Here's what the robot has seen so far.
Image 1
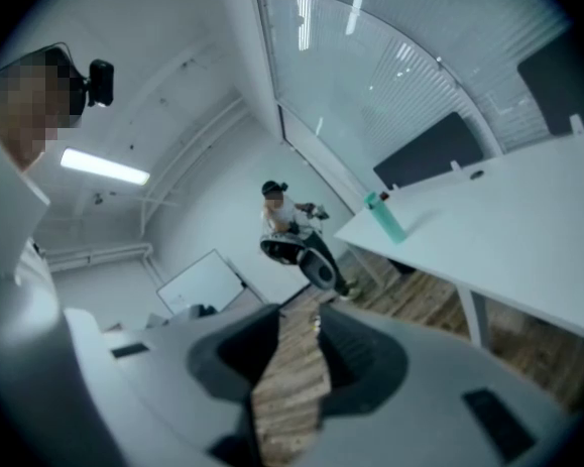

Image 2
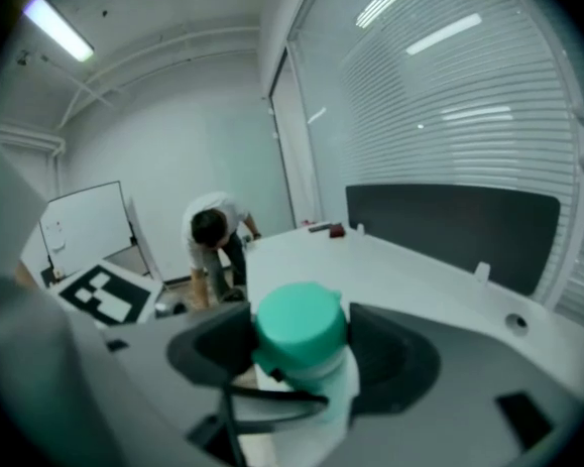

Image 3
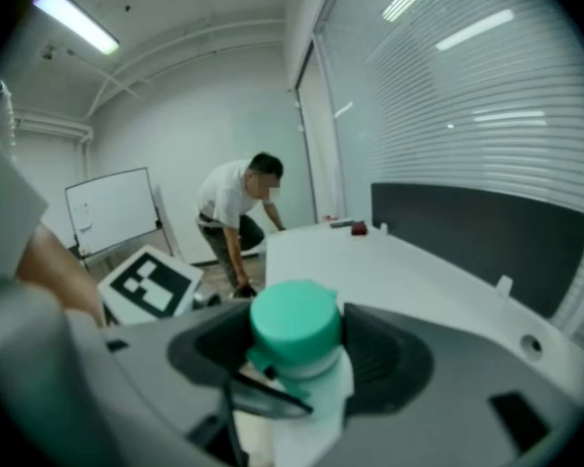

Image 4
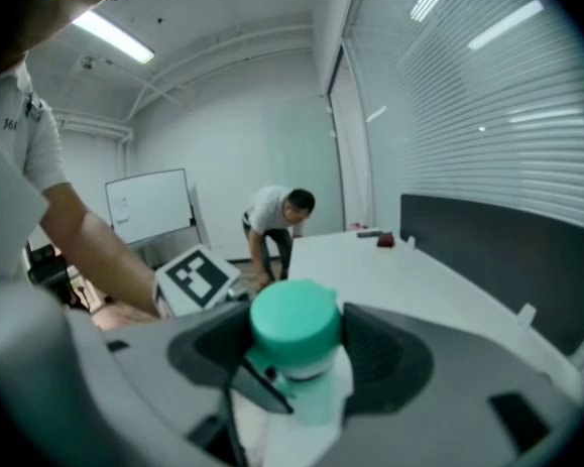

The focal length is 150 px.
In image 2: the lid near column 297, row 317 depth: 0.3 feet.
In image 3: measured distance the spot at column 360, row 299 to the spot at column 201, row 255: 8.8 feet.
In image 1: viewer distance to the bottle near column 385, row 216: 1.7 feet.
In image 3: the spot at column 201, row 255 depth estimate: 7.8 feet.
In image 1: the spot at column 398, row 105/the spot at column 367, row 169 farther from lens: The spot at column 367, row 169.
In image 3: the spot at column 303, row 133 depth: 5.9 feet.
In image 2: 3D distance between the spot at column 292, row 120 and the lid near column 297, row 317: 7.9 feet.
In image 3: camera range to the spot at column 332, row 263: 1.8 feet.
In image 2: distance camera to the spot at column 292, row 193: 8.0 feet.
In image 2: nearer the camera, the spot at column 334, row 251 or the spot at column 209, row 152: The spot at column 334, row 251.
